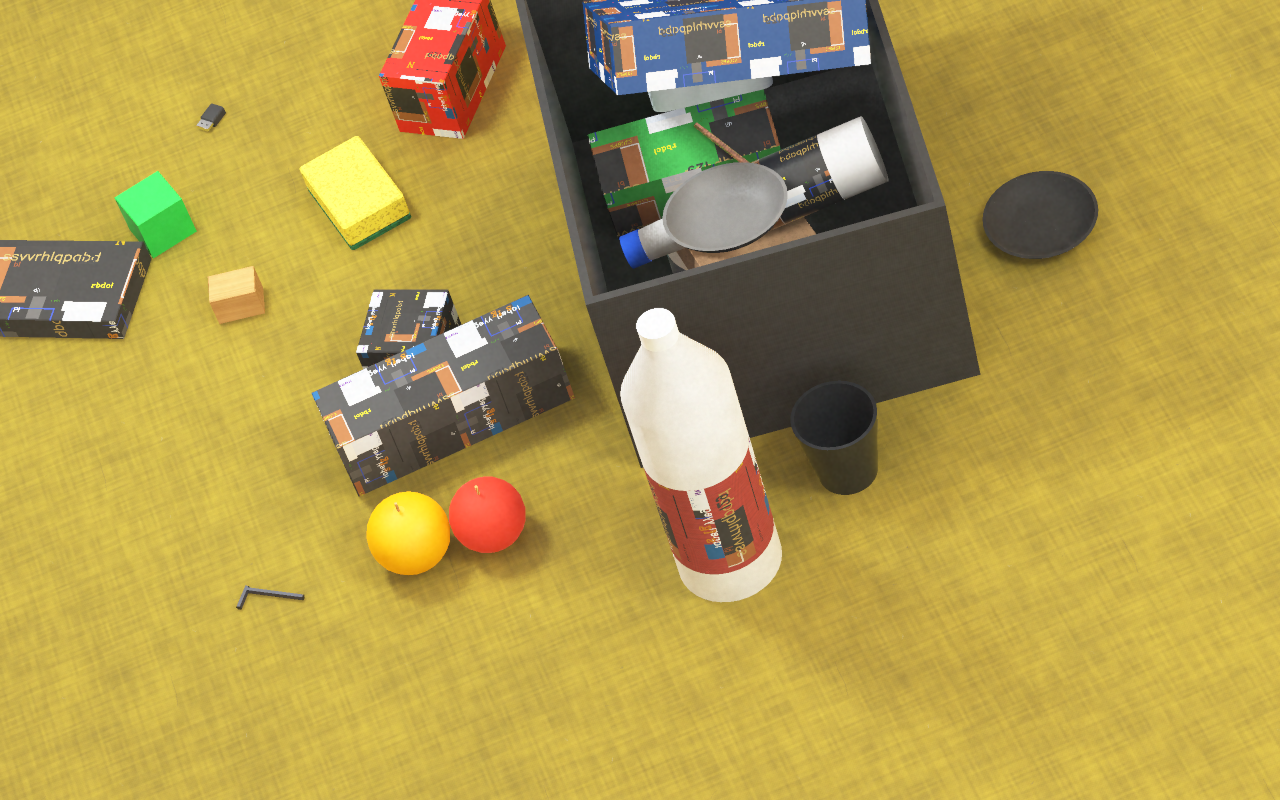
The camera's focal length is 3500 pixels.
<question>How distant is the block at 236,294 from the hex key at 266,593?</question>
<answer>0.32 metres.</answer>
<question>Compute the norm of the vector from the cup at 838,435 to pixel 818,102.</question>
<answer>0.40 metres.</answer>
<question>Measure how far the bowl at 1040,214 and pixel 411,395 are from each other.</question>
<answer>0.57 metres.</answer>
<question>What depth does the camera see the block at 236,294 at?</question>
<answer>3.16 metres.</answer>
